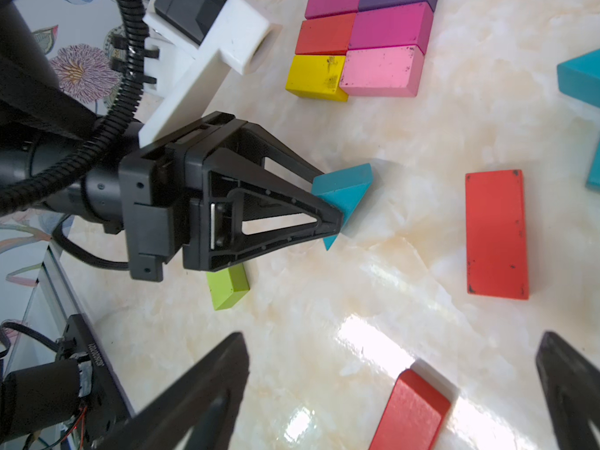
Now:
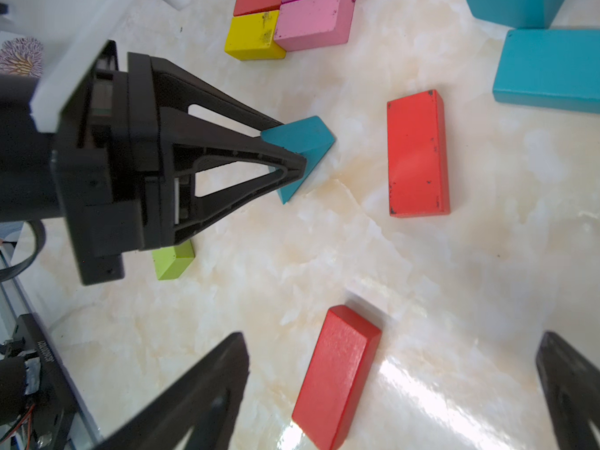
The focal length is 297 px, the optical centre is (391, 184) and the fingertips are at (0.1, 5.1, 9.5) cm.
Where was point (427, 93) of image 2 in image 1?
[512, 172]
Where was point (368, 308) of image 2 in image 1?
[437, 377]
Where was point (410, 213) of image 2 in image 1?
[490, 293]
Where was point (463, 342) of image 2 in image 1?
[541, 430]
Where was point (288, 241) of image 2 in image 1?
[350, 292]
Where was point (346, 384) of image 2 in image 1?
out of view
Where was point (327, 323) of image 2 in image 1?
[397, 389]
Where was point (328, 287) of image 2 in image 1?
[393, 347]
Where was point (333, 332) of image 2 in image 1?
[404, 401]
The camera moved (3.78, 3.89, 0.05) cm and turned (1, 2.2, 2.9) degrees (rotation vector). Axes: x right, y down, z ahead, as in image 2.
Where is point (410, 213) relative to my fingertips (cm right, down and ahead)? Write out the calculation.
Match in image 1: (490, 293)
Lens distortion: small
Corrected for the turn = (490, 293) rotated by (-1, -2.2, -2.9) degrees = (484, 293)
Disparity in y = 293 - 213 = 80 px
Pixels from centre = 293 - 184 = 109 px
Depth = (focal length * move down - pixels from centre * move ahead) / disparity = (297 * 3.89 - 109 * 0.05) / 80 = (1155.33 - 5.45) / 80 = 1149.88 / 80 = 14.4 cm
Right of the camera = (x - centre x) * depth / focal length = (410 - 391) * 14.4 / 297 = 0.9 cm
Down from the camera = (y - centre y) * depth / focal length = (213 - 184) * 14.4 / 297 = 1.4 cm
From the fingertips = (right, down, depth) - fingertips = (0.9, 1.4, 14.4) - (0.1, 5.1, 9.5) = (0.8, -3.7, 4.9) cm
Between the fingers? no
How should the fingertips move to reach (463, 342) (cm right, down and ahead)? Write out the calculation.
Match in image 1: (541, 430)
Lens distortion: small
Corrected for the turn = (541, 430) rotated by (-1, -2.2, -2.9) degrees = (541, 426)
Disparity in y = 426 - 342 = 84 px
Pixels from centre = 426 - 184 = 242 px
Depth = (focal length * move down - pixels from centre * move ahead) / disparity = (297 * 3.89 - 242 * 0.05) / 84 = (1155.33 - 12.1) / 84 = 1143.23 / 84 = 13.6 cm
Right of the camera ≈ 3.3 cm
Down from the camera ≈ 6.8 cm
From the fingertips = (right, down, depth) - fingertips = (3.3, 6.8, 13.6) - (0.1, 5.1, 9.5) = (3.2, 1.7, 4.1) cm
Between the fingers? no
